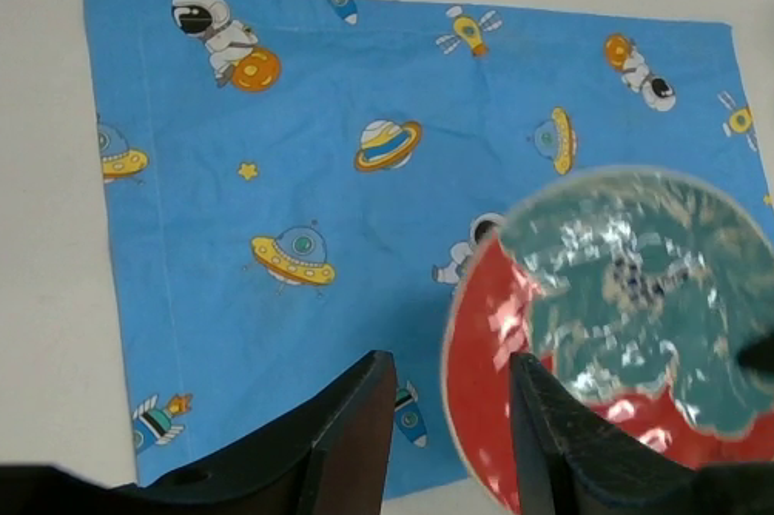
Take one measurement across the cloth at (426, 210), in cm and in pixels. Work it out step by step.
Actual size ~ 36.5 cm
Edges: (411, 490), (438, 5)
Size in the image = sqrt((438 - 411)**2 + (490 - 5)**2) = 486 px
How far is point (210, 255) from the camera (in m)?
0.378
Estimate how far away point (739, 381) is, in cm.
35.6
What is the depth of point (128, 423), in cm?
34.7
